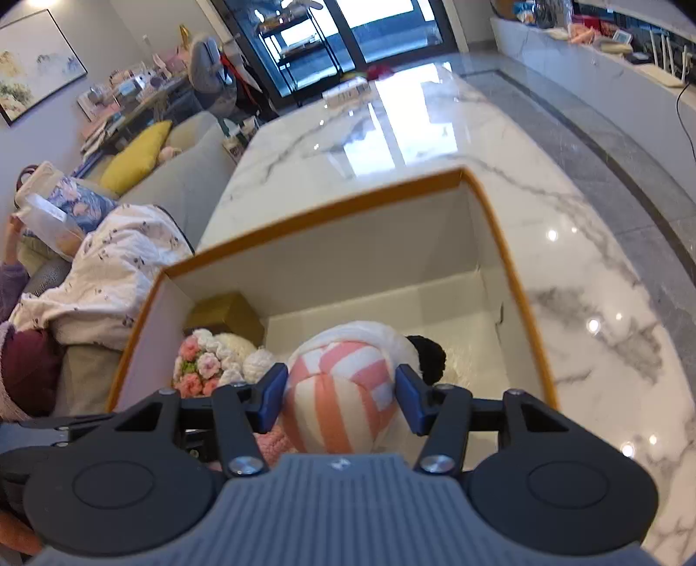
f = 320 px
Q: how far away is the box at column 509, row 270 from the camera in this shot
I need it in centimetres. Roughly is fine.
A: 15
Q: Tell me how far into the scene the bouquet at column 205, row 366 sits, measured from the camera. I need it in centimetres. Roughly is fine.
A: 19
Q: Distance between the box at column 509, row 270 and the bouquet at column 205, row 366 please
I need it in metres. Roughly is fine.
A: 0.19
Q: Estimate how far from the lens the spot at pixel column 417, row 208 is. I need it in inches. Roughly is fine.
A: 9
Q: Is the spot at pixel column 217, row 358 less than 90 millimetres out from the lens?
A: no
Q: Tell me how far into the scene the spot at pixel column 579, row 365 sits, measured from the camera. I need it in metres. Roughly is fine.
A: 0.19
